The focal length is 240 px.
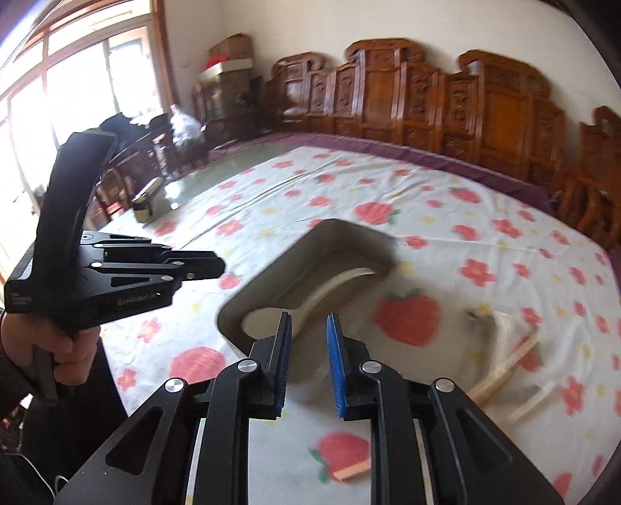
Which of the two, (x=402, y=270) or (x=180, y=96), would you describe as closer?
(x=402, y=270)

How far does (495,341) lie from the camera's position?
0.663ft

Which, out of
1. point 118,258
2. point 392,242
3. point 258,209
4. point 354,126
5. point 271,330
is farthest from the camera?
point 354,126

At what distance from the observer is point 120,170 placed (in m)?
1.08

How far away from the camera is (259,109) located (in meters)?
1.67

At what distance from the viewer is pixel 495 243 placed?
0.32 metres

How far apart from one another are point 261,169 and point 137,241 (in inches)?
22.34

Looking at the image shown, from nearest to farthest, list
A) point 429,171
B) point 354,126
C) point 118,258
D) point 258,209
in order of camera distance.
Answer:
1. point 118,258
2. point 258,209
3. point 429,171
4. point 354,126

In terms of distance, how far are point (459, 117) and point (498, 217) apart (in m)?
0.86

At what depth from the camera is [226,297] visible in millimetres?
305

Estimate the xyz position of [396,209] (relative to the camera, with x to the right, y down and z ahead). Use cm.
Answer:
(16.3, -9.7, 42.1)

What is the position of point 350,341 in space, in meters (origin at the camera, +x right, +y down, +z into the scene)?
(0.018, 0.034, 0.099)

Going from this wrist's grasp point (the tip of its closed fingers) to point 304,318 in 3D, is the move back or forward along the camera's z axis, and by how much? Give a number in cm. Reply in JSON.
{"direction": "forward", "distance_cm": 12.9}

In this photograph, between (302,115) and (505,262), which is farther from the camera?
(302,115)

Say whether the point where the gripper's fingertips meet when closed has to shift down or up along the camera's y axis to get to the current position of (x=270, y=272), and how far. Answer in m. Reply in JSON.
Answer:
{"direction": "up", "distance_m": 0.025}

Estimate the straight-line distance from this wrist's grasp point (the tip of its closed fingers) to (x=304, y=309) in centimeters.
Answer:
13.2

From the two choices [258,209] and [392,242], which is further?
[258,209]

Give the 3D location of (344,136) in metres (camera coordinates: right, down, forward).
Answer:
(0.213, -0.765, 1.314)

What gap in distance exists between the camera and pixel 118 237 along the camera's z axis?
0.521 ft

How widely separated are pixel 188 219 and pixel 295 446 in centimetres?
49.8

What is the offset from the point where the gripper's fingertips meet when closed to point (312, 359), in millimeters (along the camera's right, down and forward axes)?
(2, 62, 100)

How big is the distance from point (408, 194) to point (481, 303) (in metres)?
0.29

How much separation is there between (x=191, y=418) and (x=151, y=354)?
9.86 inches

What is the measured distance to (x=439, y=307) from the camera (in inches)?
9.96

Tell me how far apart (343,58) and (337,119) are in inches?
18.18

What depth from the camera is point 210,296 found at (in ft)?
1.01

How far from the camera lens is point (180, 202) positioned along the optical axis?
58.8 cm
